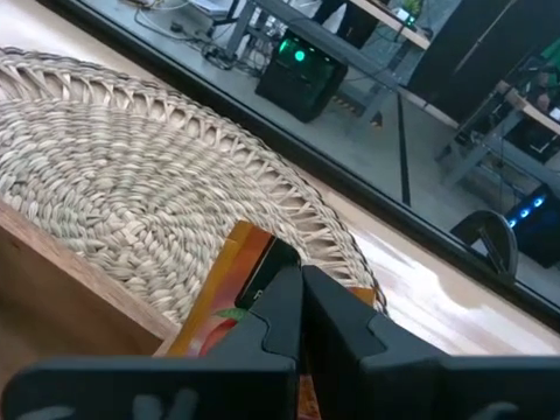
Would you say the red sachet at <239, 286> lies more than 0.8 feet from where the camera is?
A) No
B) Yes

A

checking depth order, the spot at pixel <47, 67> or the spot at pixel <323, 141> nearer the camera?
A) the spot at pixel <323, 141>
B) the spot at pixel <47, 67>

B

Could you figure out which of the spot at pixel <264, 69> and the spot at pixel <32, 137> is farther away?
A) the spot at pixel <32, 137>
B) the spot at pixel <264, 69>

B

The spot at pixel <520, 337> is how far from the camera?
A) 1 foot
B) 3 feet
C) 2 feet

A

Does the spot at pixel <406, 91> fall at a range of less than 7 feet from the camera?
A) No
B) Yes

A

What is the depth value of the spot at pixel <554, 285>?
A) 20 feet
B) 5 feet
C) 10 feet

C

How distant is the spot at pixel <264, 69> from the red sachet at <239, 286>?
A) 6 feet
B) 10 feet
C) 4 feet

B

